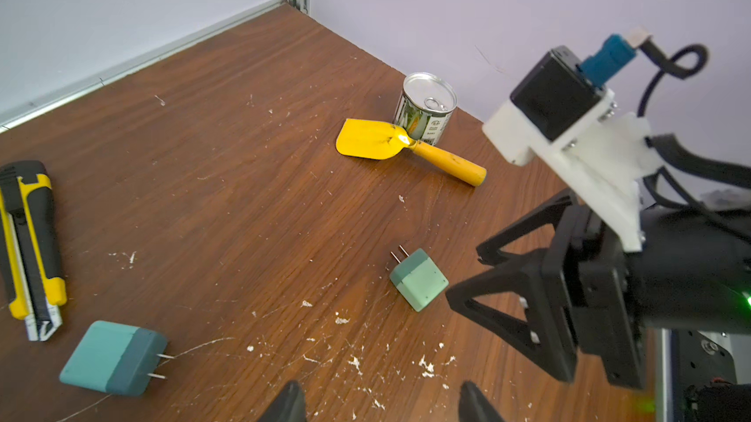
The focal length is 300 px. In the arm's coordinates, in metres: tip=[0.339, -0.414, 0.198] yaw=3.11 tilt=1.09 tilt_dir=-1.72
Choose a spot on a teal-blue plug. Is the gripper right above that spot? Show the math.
Teal-blue plug: pixel (114, 356)
Going straight down, the gripper lands at: (329, 419)
Error right in the image ≈ -0.156 m
Error up in the image ≈ 0.031 m
Image right, in the arm's axes = (cos(yaw), sin(yaw)) = (cos(3.11), sin(3.11)) = (-1.000, 0.032)
Image up, in the arm's axes = (-sin(yaw), cos(yaw)) = (-0.032, -1.000)
Move = error right × image right + error up × image up = -0.156 × (-1.000, 0.032) + 0.031 × (-0.032, -1.000) = (0.155, -0.036) m
Target = tip + move = (0.339, -0.414) + (0.155, -0.036) = (0.494, -0.450) m
Distance to move = √(0.155² + (-0.036)²) = 0.159 m
Lined up (within 0.02 m)? 0.159 ≥ 0.02, so no
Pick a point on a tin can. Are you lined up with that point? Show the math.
Tin can: pixel (426, 109)
Going straight down, the gripper lands at: (329, 419)
Error right in the image ≈ 0.087 m
Error up in the image ≈ 0.302 m
Image right, in the arm's axes = (cos(yaw), sin(yaw)) = (cos(3.11), sin(3.11)) = (-1.000, 0.032)
Image up, in the arm's axes = (-sin(yaw), cos(yaw)) = (-0.032, -1.000)
Move = error right × image right + error up × image up = 0.087 × (-1.000, 0.032) + 0.302 × (-0.032, -1.000) = (-0.097, -0.299) m
Target = tip + move = (0.339, -0.414) + (-0.097, -0.299) = (0.242, -0.713) m
Distance to move = √((-0.097)² + (-0.299)²) = 0.314 m
Lined up (within 0.02 m)? 0.314 ≥ 0.02, so no
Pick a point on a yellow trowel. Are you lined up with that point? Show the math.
Yellow trowel: pixel (404, 141)
Going straight down, the gripper lands at: (329, 419)
Error right in the image ≈ 0.066 m
Error up in the image ≈ 0.280 m
Image right, in the arm's axes = (cos(yaw), sin(yaw)) = (cos(3.11), sin(3.11)) = (-1.000, 0.032)
Image up, in the arm's axes = (-sin(yaw), cos(yaw)) = (-0.032, -1.000)
Move = error right × image right + error up × image up = 0.066 × (-1.000, 0.032) + 0.280 × (-0.032, -1.000) = (-0.075, -0.278) m
Target = tip + move = (0.339, -0.414) + (-0.075, -0.278) = (0.264, -0.692) m
Distance to move = √((-0.075)² + (-0.278)²) = 0.288 m
Lined up (within 0.02 m)? 0.288 ≥ 0.02, so no
